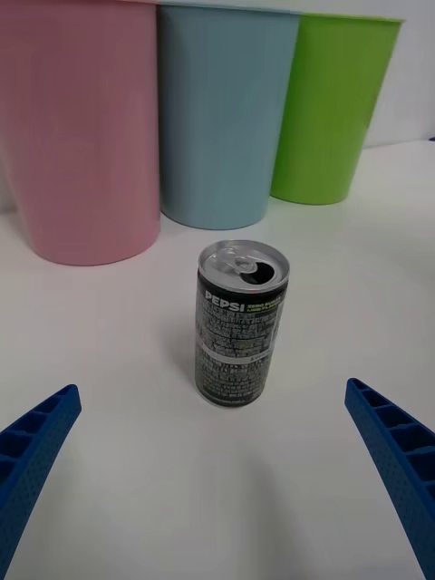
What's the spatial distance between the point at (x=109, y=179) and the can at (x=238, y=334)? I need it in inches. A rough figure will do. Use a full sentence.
As the crow flies, the point at (x=109, y=179) to the can at (x=238, y=334) is 8 in.
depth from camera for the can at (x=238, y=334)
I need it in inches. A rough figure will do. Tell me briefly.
The depth at the can at (x=238, y=334) is 8 in.
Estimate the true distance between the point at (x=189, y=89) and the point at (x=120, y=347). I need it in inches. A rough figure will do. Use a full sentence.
Between the point at (x=189, y=89) and the point at (x=120, y=347), the distance is 10 in.
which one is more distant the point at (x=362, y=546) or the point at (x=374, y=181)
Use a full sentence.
Of the point at (x=362, y=546) and the point at (x=374, y=181), the camera is farther from the point at (x=374, y=181).
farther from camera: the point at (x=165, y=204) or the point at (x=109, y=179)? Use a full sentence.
Between the point at (x=165, y=204) and the point at (x=109, y=179), the more distant from the lens is the point at (x=165, y=204).
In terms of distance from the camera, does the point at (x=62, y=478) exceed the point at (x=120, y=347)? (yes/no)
No
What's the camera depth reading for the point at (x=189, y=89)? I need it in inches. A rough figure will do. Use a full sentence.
The camera sees the point at (x=189, y=89) at a depth of 14 in.
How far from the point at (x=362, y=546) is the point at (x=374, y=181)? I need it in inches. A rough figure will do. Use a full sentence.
Measured in 3D, the distance from the point at (x=374, y=181) to the point at (x=362, y=546) is 22 in.
